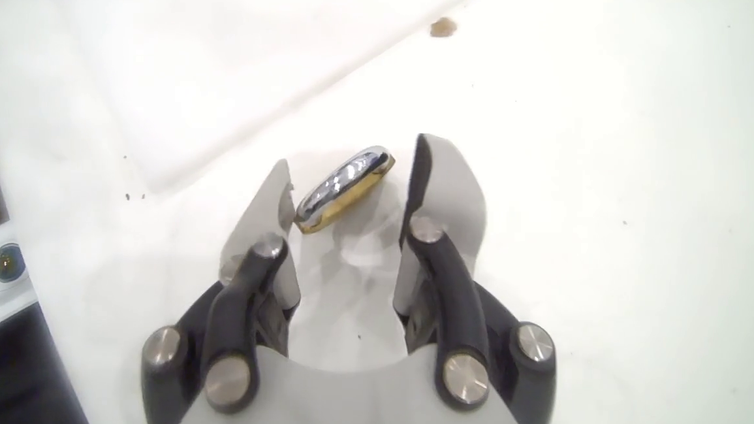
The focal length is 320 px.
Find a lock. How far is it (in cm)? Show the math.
Pixel: (343, 185)
Endpoints: (297, 225), (388, 152)
Size in pixels = sqrt((388 - 297)**2 + (225 - 152)**2) = 117 px
Actual size ~ 4.1 cm
Distance from the camera = focal length * actual size / size in pixels = 320 * 4.1 / 117 = 11.2 cm
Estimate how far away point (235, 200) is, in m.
0.151
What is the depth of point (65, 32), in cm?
16.4
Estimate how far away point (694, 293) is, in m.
0.142
